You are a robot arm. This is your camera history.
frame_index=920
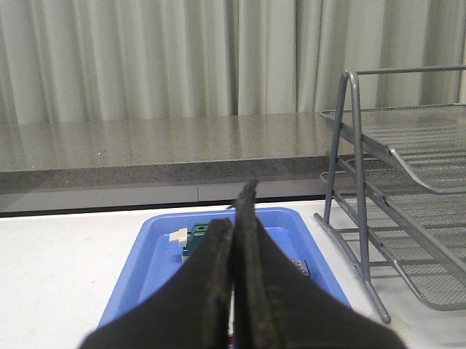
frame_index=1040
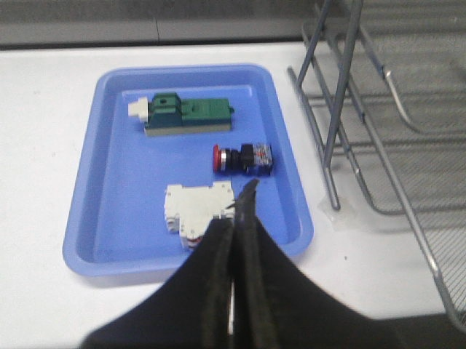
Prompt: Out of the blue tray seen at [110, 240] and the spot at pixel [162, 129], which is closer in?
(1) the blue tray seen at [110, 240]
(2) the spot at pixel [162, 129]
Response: (1) the blue tray seen at [110, 240]

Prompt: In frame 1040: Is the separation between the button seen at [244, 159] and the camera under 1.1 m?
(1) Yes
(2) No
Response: (1) Yes

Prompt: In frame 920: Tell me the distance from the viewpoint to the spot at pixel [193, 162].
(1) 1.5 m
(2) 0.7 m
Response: (2) 0.7 m

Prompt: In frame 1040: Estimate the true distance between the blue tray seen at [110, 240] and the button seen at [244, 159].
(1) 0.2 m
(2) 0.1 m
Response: (1) 0.2 m

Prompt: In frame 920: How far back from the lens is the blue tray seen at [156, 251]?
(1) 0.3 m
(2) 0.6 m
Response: (2) 0.6 m

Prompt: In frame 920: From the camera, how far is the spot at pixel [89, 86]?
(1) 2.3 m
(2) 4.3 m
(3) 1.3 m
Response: (3) 1.3 m

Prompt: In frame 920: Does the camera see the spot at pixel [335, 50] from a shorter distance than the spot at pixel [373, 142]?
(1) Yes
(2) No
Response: (2) No

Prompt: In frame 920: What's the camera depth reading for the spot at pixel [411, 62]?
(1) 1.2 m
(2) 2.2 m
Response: (1) 1.2 m

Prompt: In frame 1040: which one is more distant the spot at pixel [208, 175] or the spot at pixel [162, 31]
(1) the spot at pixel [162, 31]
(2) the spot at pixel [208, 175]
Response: (1) the spot at pixel [162, 31]

